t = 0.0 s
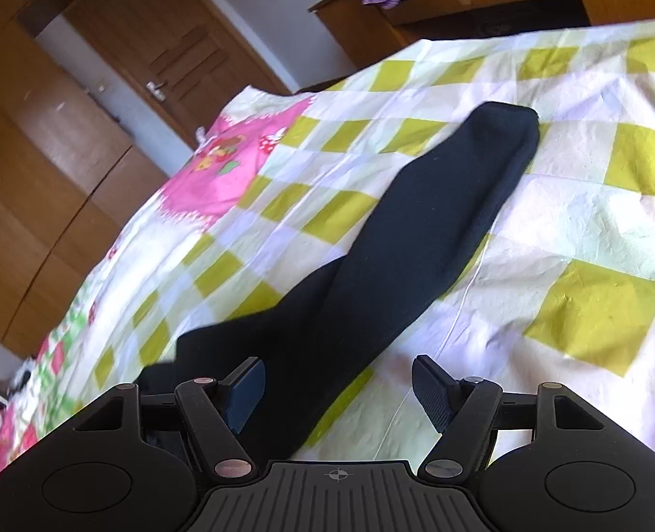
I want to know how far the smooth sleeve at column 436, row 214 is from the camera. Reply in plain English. I'd say 215 millimetres.
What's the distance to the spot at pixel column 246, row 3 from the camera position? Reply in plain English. Its depth is about 2004 millimetres.
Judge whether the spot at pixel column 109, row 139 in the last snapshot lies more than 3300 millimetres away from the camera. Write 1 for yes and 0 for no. 0
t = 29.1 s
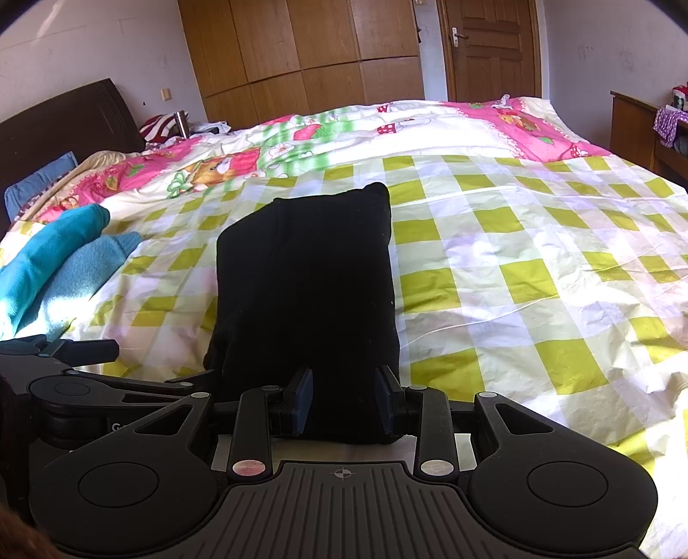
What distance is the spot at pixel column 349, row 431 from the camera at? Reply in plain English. About 192 millimetres.
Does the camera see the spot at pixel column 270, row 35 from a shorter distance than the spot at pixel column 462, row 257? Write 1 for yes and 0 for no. 0
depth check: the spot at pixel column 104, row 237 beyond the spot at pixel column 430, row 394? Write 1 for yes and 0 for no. 1
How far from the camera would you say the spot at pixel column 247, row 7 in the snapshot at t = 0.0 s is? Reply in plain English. Close to 2053 millimetres.
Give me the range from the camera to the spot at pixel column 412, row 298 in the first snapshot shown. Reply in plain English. Somewhere near 192 millimetres.
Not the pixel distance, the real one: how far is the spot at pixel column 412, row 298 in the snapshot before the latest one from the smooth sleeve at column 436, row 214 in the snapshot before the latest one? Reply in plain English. 59 millimetres or so.
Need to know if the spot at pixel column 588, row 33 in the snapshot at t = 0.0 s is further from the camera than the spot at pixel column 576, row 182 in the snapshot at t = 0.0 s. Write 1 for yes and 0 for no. 1
